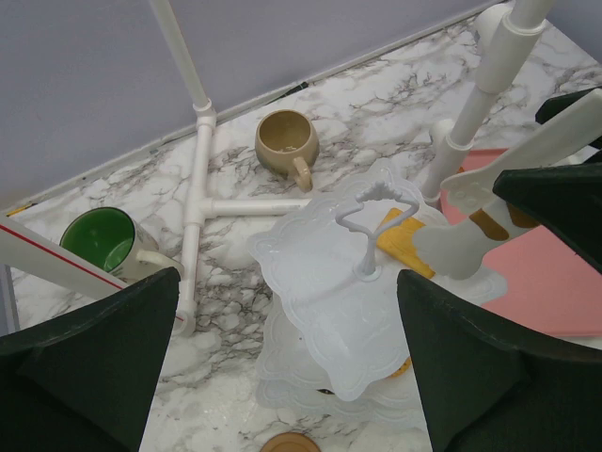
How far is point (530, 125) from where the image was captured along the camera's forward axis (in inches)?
25.47

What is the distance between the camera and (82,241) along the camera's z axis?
19.85 inches

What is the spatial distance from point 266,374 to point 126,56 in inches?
18.97

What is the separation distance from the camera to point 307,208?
314 mm

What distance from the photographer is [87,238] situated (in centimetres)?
50.9

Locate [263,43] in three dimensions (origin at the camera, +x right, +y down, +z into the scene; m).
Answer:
(-0.068, -0.317, 0.622)

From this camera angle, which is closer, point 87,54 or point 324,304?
point 324,304

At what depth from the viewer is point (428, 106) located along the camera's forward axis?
0.677 meters

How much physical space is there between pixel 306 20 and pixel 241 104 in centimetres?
18.9

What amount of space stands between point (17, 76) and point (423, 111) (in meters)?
0.631

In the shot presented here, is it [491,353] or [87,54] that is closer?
[491,353]

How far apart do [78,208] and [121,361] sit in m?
0.632

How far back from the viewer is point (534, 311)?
515 mm

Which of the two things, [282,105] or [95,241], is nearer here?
[95,241]

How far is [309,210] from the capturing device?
0.314 m

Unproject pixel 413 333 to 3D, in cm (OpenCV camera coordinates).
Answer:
(3.8, 3.6, 12.9)

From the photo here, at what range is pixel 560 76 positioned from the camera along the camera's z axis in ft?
2.253

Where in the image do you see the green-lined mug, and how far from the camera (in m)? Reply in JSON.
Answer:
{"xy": [103, 241], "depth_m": 0.527}
